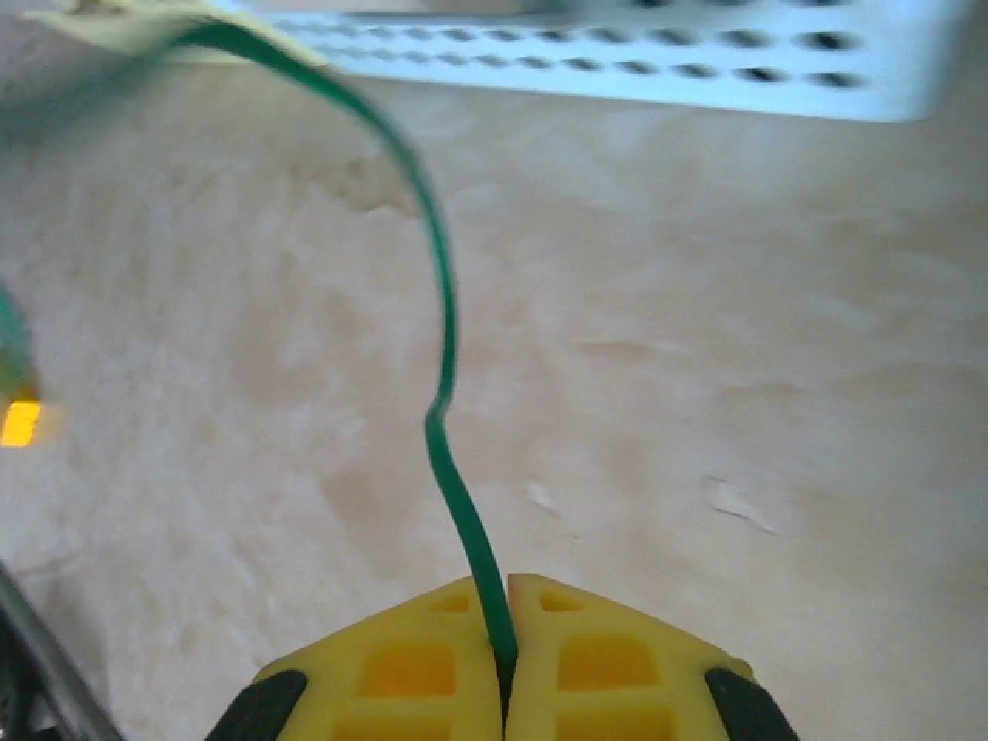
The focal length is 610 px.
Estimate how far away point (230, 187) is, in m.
0.278
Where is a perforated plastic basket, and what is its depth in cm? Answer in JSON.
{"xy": [869, 60], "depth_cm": 10.8}
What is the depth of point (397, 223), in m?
0.216
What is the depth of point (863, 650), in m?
0.128
